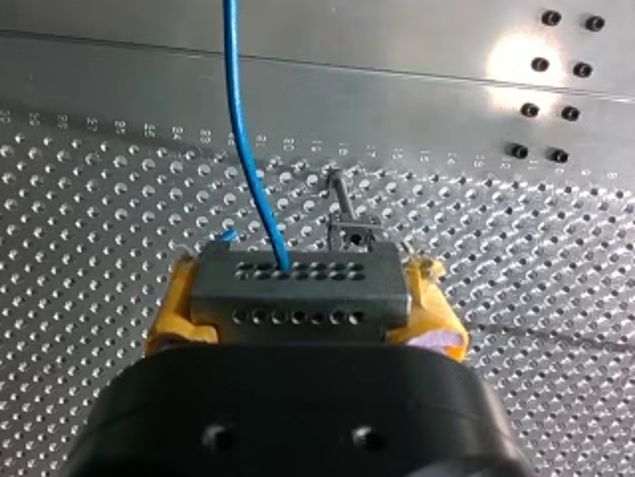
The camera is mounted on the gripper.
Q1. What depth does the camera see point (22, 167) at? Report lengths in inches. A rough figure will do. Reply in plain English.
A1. The camera is separated from point (22, 167) by 18 inches.

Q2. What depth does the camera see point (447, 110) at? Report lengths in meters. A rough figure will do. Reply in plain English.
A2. Point (447, 110) has a depth from the camera of 0.45 meters.

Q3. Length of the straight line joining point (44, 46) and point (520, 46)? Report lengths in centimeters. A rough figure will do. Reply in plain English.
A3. The 3D distance between point (44, 46) and point (520, 46) comes to 34 centimeters.

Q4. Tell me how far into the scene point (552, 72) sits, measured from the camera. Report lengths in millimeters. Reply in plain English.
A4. The estimated depth of point (552, 72) from the camera is 439 millimeters.

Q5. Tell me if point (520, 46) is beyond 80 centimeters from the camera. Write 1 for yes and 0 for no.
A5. 0

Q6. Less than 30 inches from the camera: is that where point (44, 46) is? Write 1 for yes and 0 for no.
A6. 1

